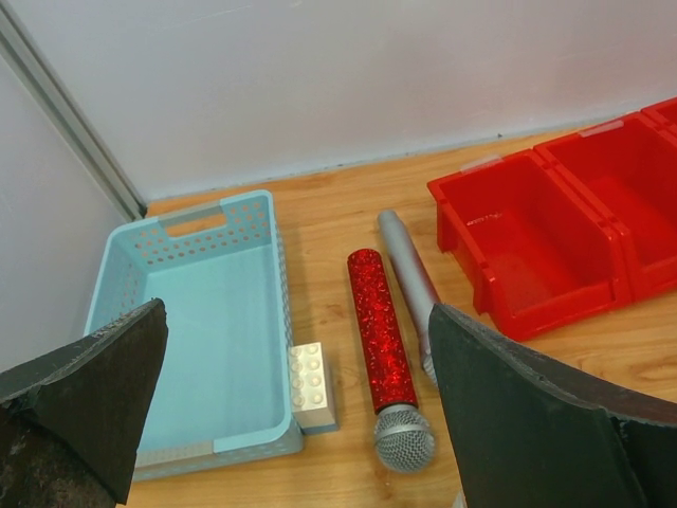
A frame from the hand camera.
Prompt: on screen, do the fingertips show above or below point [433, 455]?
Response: The fingertips appear above point [433, 455] in the image.

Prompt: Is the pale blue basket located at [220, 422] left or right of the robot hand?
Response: Left for the pale blue basket located at [220, 422].

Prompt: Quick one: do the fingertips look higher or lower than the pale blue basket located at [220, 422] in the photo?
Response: In the photo, the fingertips appear higher than the pale blue basket located at [220, 422].

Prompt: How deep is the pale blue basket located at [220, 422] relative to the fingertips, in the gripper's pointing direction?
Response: I'd say 7.9cm.

